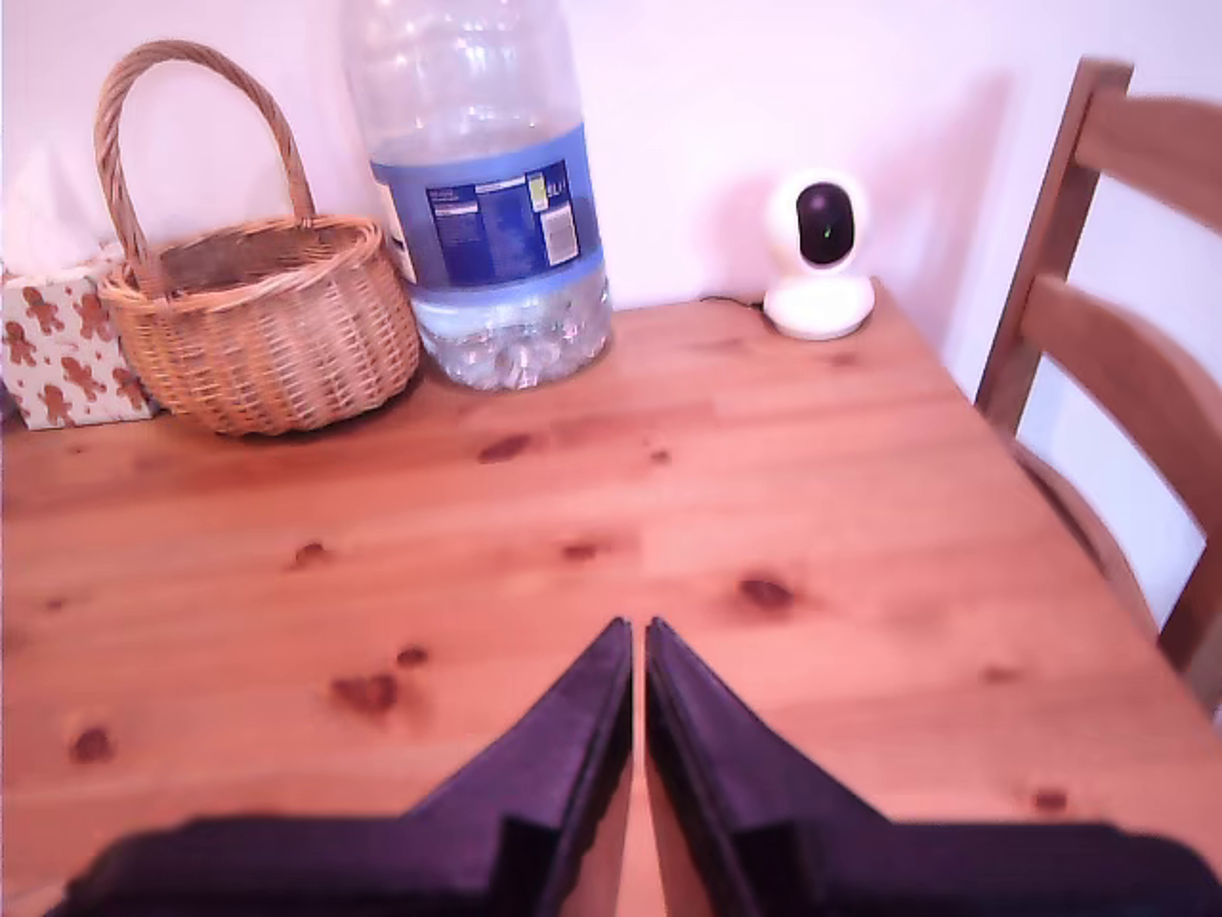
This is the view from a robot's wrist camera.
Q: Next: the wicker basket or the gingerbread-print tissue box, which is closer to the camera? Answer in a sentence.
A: Checking the wicker basket against the gingerbread-print tissue box, the one with less depth is the wicker basket.
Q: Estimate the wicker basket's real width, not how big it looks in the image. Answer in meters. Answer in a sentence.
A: The physical width of the wicker basket comes out to 0.174 m.
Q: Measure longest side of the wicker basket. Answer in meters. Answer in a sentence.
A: Measured along its longest side, the wicker basket is about 0.278 m.
